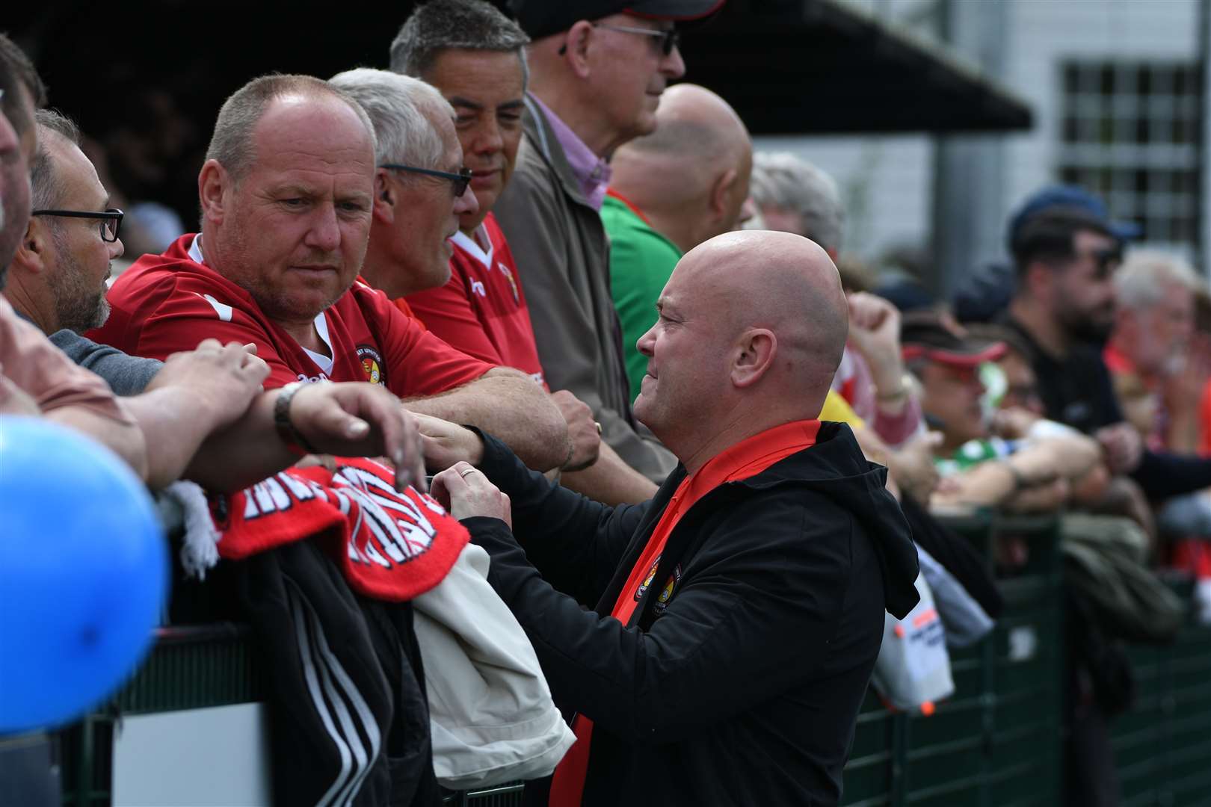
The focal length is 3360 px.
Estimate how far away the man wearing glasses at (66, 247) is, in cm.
535.2
